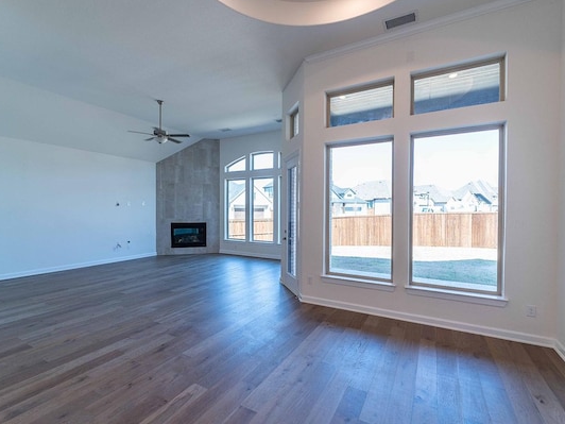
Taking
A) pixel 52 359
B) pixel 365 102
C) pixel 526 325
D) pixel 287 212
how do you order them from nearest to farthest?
pixel 52 359
pixel 526 325
pixel 365 102
pixel 287 212

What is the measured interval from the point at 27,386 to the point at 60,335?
977 millimetres

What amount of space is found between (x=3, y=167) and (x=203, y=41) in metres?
4.97

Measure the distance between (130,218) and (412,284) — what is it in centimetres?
735

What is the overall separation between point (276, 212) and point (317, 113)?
4.39 m

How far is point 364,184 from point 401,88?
1.26 metres

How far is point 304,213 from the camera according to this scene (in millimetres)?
4118

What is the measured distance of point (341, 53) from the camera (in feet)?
12.4

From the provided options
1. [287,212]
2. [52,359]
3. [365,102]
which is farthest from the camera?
[287,212]

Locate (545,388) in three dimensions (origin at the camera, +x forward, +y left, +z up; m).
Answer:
(2.17, -2.00, -1.35)

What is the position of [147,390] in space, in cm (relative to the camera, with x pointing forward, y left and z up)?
(205, 102, -133)

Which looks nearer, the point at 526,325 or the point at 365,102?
the point at 526,325

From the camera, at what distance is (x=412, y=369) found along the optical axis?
2.41 metres

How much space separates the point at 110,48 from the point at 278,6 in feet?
7.52

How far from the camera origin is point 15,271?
215 inches

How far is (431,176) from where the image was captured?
11.3ft

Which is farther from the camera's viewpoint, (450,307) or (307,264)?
(307,264)

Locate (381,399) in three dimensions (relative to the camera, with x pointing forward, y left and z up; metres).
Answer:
(2.02, -0.71, -1.35)

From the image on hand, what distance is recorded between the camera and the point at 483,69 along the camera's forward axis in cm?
314

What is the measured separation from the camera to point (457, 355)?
8.65ft

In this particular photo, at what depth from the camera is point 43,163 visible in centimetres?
590

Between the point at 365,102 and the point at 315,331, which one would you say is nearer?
the point at 315,331

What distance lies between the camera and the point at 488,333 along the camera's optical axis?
9.93 feet
